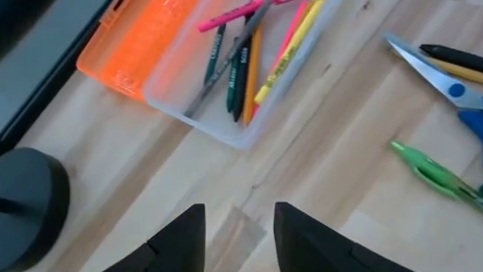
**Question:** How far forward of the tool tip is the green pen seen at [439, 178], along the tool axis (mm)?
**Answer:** The green pen seen at [439, 178]: 115 millimeters.

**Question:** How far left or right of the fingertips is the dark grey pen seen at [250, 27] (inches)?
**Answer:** About 1.1 inches to the right.

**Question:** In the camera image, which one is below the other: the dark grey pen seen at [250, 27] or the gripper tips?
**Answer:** The gripper tips appear below the dark grey pen seen at [250, 27] in the camera image.

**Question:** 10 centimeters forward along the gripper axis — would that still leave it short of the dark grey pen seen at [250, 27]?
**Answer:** Yep.

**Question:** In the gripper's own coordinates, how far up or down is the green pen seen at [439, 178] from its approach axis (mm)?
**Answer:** It's 33 millimeters down in the gripper's frame.

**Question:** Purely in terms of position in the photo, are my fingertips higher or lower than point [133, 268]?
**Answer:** The fingertips are higher in the photo.

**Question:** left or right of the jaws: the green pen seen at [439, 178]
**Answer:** Right, that's it.

